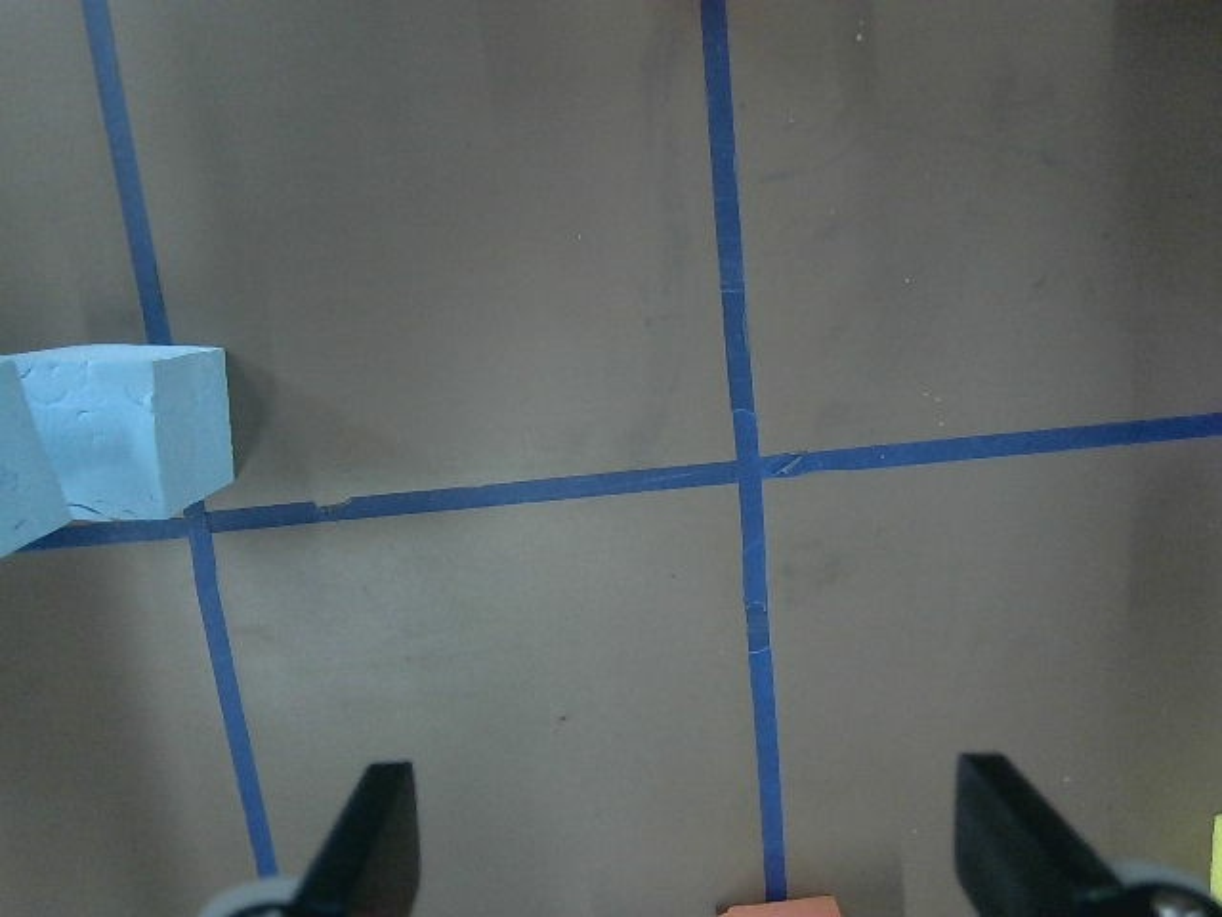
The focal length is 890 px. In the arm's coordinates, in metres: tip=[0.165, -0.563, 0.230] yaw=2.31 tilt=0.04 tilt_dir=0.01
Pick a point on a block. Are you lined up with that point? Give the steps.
Block: pixel (128, 415)
Where the gripper would land: (658, 514)
Error right in the image: about -0.194 m
Error up in the image: about 0.055 m
Image right, in the arm's axes = (cos(yaw), sin(yaw)) = (cos(2.31), sin(2.31)) = (-0.674, 0.739)
Image up, in the arm's axes = (-sin(yaw), cos(yaw)) = (-0.739, -0.674)
Move = error right * image right + error up * image up = -0.194 * (-0.674, 0.739) + 0.055 * (-0.739, -0.674) = (0.090, -0.180) m
Goal = tip + move = (0.165, -0.563) + (0.090, -0.180) = (0.255, -0.743) m
Length of the move = sqrt(0.090^2 + (-0.180)^2) = 0.201 m
Lined up (within 0.02 m)? 0.201 >= 0.02, so no
